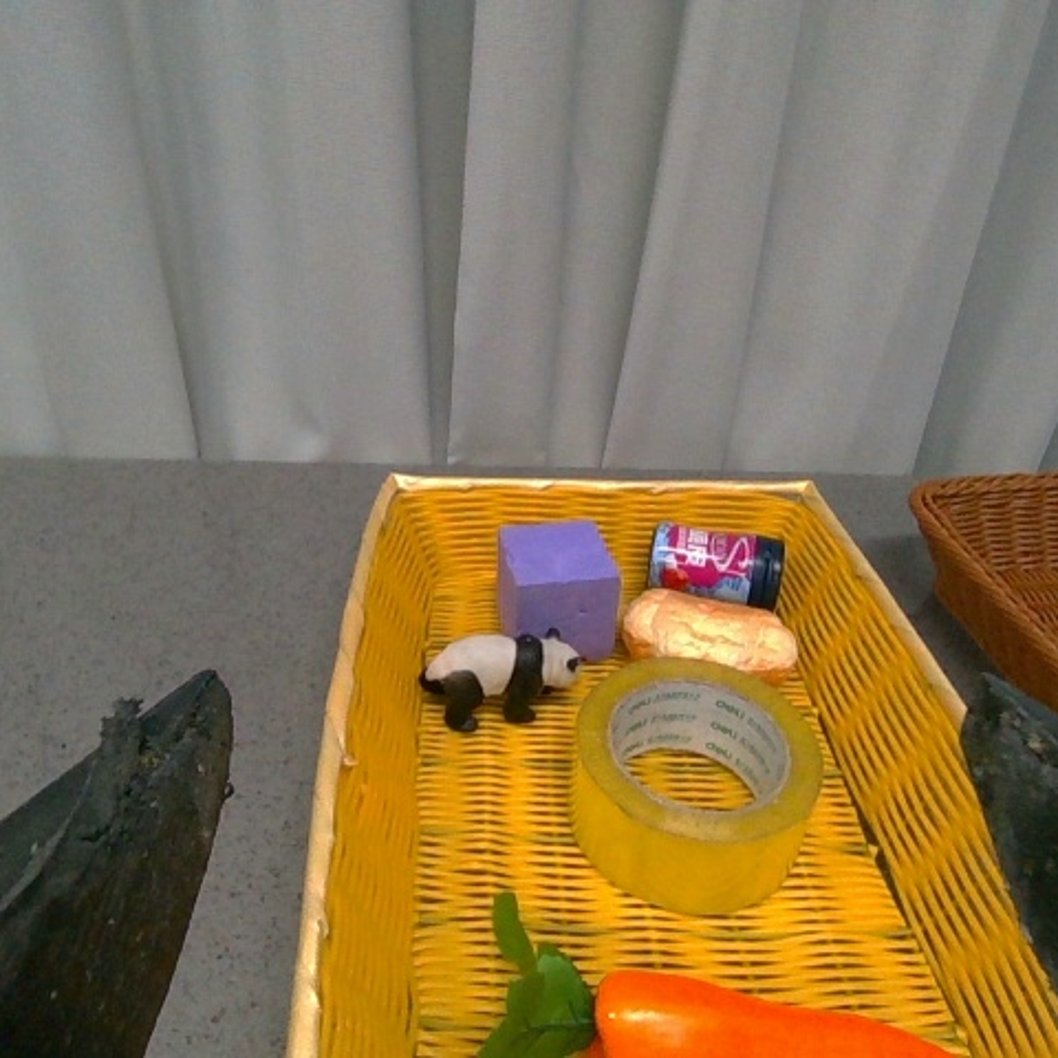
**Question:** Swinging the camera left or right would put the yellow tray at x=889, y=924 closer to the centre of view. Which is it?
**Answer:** Right.

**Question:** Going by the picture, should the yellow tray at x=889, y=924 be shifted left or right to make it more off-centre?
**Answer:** Right.

